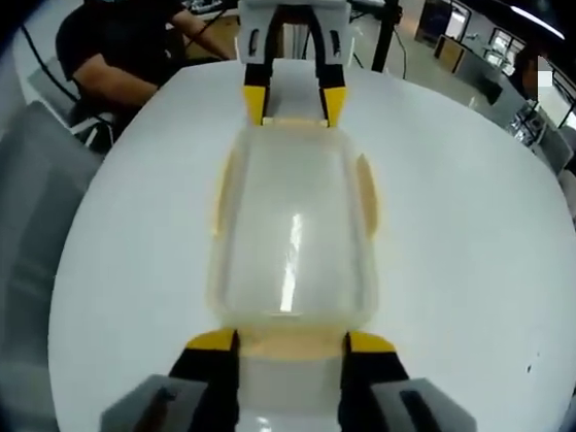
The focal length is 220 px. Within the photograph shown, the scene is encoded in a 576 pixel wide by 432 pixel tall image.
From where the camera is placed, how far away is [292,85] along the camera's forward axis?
27.6 cm

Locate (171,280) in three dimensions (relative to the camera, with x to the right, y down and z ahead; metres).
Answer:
(-0.089, 0.049, 0.144)

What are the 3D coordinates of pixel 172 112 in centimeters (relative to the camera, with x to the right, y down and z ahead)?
(-16.2, -14.8, 25.0)

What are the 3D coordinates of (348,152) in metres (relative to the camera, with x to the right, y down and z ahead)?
(0.059, -0.063, 0.200)

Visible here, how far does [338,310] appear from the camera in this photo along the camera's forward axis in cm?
12.7

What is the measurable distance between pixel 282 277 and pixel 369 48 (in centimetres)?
265.9

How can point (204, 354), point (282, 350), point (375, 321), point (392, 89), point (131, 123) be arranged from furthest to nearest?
point (392, 89)
point (131, 123)
point (375, 321)
point (282, 350)
point (204, 354)

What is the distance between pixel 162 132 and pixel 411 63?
3.540 meters

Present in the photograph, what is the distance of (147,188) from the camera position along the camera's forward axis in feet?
0.610

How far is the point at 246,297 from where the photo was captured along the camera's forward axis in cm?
13.1

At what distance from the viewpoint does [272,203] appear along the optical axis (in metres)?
0.169

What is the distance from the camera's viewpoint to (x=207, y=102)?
25.6 cm

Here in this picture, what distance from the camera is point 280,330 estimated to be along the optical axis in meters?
0.115

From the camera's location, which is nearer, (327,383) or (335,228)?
(327,383)

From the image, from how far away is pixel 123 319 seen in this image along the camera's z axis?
12.5 centimetres

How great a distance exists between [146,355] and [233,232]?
0.403ft

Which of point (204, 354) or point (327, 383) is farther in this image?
point (327, 383)

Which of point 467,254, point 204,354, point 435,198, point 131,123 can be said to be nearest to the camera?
point 204,354

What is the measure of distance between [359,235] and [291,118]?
15.6 centimetres

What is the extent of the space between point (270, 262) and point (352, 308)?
0.064 meters

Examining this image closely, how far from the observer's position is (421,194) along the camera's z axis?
18.4 centimetres

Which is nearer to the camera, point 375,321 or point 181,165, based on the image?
point 375,321

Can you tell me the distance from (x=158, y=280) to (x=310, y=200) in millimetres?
139
